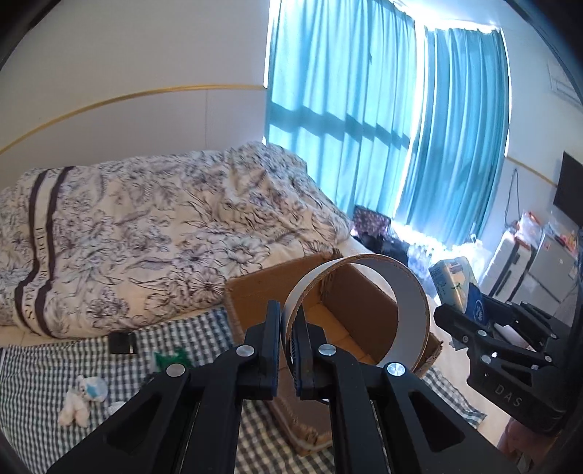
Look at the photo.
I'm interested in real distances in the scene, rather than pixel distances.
distance from the spot at (x=90, y=230) to the spot at (x=233, y=210) - 0.470 m.
depth to the spot at (x=233, y=210) - 0.601 m.
distance the spot at (x=411, y=92) to the spot at (x=364, y=310) - 2.181 m.
the spot at (x=364, y=310) distance to camera - 0.380 m.
depth at the spot at (x=335, y=276) - 0.439 m.
sensor-to-spot at (x=90, y=230) distance - 0.505 m.
